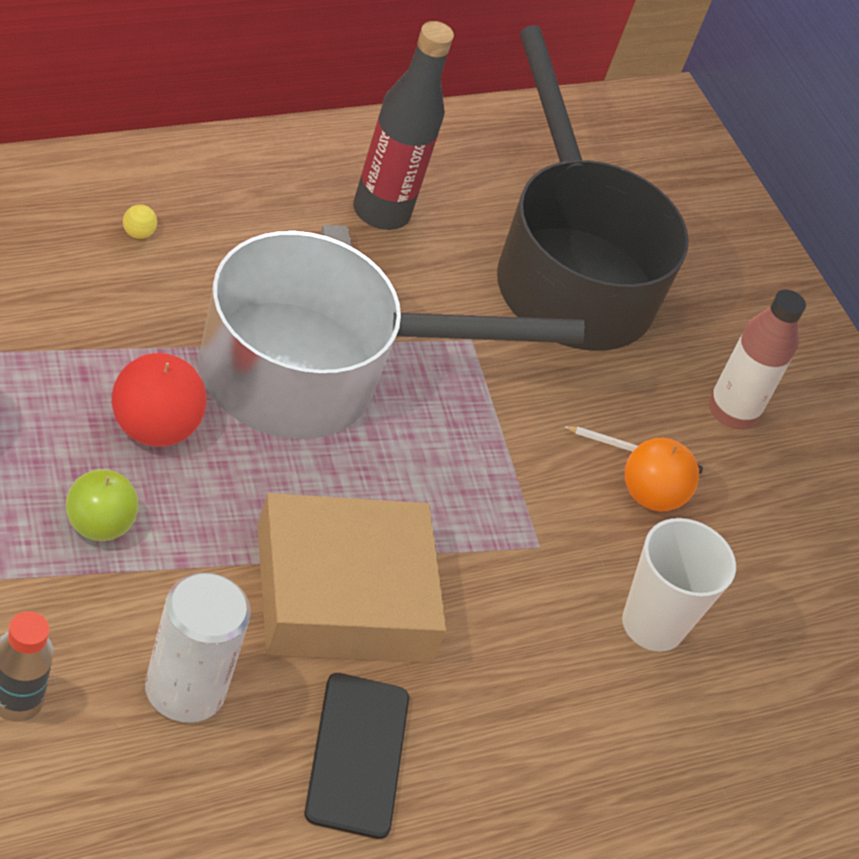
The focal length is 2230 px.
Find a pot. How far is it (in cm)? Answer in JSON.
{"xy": [320, 328], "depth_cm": 209.8}
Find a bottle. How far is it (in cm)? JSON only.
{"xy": [758, 362], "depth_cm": 208.2}
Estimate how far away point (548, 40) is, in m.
2.598
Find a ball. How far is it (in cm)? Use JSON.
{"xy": [140, 222], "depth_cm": 209.8}
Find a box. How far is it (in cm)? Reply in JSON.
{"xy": [350, 579], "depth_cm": 186.1}
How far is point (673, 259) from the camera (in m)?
2.190
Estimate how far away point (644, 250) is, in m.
2.245
